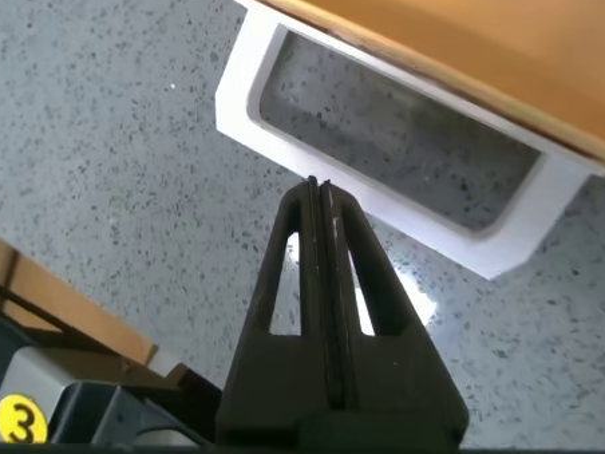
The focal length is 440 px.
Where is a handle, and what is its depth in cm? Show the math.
Position in the image: (490, 251)
Edges: (227, 63), (551, 225)
Apparent span = √((551 - 227)² + (225 - 63)²) = 362 px
Real span ≈ 14.5 cm
Distance from the camera = focal length · real span / apparent span = 440 · 14.5 / 362 = 17.6 cm
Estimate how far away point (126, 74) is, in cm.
24.6
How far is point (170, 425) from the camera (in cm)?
33.7
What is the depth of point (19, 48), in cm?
26.5
